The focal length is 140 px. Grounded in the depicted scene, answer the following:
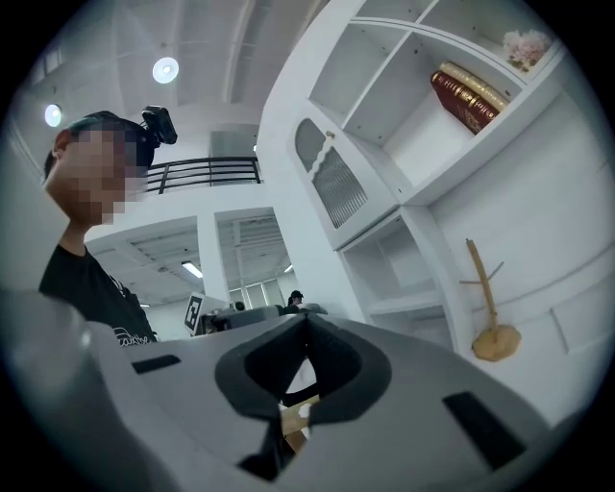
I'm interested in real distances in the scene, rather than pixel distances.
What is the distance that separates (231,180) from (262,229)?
1.023m

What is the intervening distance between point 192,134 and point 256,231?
2869 millimetres

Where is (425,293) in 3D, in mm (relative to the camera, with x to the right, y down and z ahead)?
(349, 148, 348)

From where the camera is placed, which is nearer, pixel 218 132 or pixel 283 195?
pixel 283 195

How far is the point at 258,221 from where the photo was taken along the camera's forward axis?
7.798 feet

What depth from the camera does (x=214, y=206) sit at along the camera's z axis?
1.603 metres

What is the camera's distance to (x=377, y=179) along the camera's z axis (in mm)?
332

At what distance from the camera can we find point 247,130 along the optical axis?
9.544 ft

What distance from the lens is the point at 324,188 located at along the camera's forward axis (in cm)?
53.6

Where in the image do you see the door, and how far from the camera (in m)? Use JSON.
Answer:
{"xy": [335, 182], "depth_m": 0.472}

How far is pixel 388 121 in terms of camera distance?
1.268 ft

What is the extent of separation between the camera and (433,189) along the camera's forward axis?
285 mm

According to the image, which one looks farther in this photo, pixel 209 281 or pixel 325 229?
pixel 209 281

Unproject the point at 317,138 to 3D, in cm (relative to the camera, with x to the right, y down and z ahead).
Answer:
(4.1, -41.5, 50.1)

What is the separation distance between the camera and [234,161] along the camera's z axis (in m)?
2.316

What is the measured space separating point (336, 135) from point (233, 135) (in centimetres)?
389.8

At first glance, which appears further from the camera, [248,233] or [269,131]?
[248,233]

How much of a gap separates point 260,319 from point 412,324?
2.230 feet
